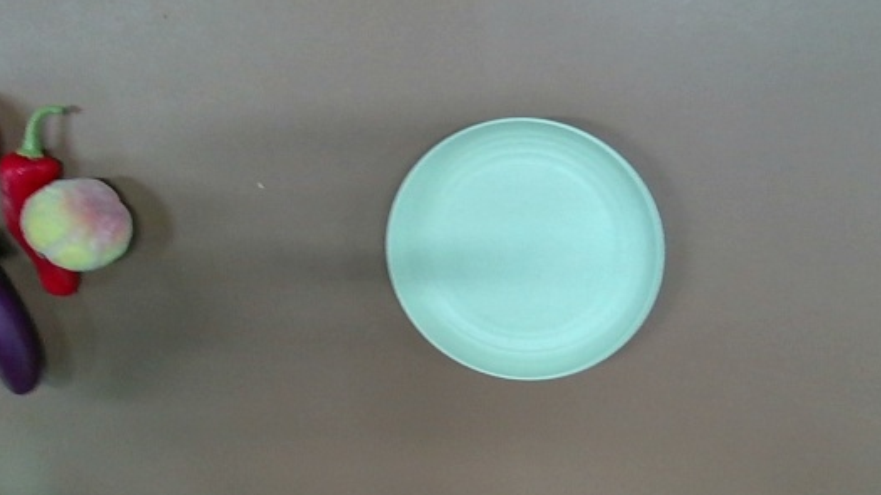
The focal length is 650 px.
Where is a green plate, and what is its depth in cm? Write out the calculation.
Pixel: (527, 250)
Edge pixels: (385, 249), (665, 249)
Size in the image = 665 − 385 = 280 px
Real size ≈ 23.0 cm
Distance from the camera = focal length × real size ÷ size in the image = 650 × 23.0 ÷ 280 = 53.4 cm
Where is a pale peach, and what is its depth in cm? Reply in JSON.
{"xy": [78, 222], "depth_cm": 52.7}
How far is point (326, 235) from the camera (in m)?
0.575
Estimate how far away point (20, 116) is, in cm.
56.9
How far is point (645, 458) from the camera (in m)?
0.619
